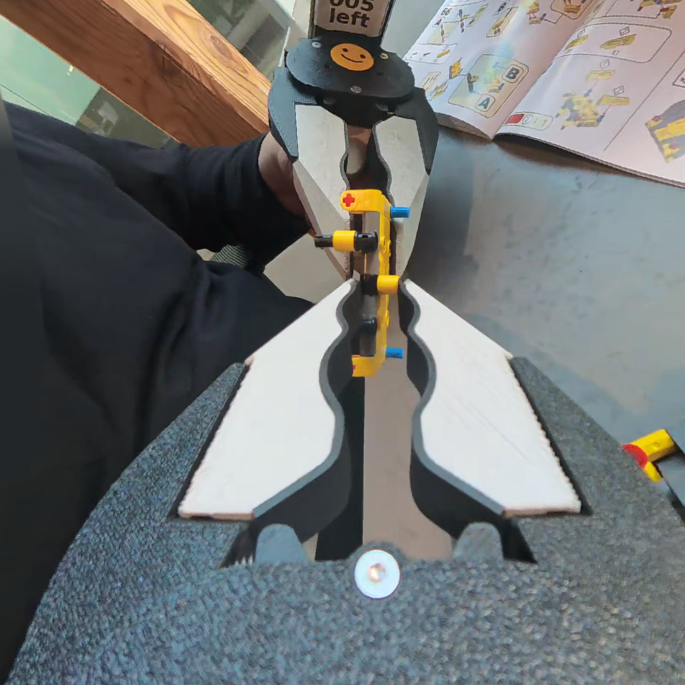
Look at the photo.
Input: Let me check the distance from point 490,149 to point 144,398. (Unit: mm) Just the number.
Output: 278
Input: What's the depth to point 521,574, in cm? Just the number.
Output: 5.1
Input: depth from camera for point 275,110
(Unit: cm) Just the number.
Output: 19.7
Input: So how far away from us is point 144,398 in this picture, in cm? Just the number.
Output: 26.8
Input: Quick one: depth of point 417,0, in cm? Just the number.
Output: 39.4
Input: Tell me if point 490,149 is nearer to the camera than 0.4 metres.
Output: yes
